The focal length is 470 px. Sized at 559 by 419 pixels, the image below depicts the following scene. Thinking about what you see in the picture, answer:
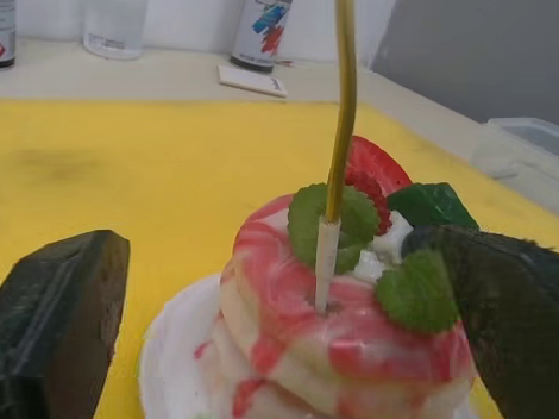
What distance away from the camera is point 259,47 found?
614 mm

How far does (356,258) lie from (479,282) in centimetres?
3.7

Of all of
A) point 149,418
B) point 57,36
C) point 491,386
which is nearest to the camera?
point 491,386

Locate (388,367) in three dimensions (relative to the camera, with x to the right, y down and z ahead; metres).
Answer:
(0.025, 0.037, 0.112)

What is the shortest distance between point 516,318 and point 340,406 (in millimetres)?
56

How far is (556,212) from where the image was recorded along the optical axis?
0.437 metres

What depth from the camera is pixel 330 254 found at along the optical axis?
0.113 meters

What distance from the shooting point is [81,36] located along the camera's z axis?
0.534 m

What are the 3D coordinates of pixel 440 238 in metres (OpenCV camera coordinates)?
(0.036, 0.007, 0.110)

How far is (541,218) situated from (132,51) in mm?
444

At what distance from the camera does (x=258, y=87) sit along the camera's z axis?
55.7 centimetres

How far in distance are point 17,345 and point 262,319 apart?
0.075 metres

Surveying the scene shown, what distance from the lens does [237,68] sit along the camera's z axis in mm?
621

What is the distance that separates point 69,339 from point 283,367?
2.76 inches

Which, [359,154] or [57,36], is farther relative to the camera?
[57,36]

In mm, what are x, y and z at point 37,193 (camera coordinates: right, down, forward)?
(-126, -8, 236)

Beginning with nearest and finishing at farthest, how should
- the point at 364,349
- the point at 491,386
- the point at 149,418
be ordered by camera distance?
the point at 491,386, the point at 364,349, the point at 149,418

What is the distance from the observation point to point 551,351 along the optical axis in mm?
68

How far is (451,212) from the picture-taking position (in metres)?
0.135

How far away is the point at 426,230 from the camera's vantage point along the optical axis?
4.80 inches

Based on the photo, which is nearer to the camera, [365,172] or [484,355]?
[484,355]

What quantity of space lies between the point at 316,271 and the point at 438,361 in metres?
0.035

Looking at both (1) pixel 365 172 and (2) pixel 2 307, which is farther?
(1) pixel 365 172
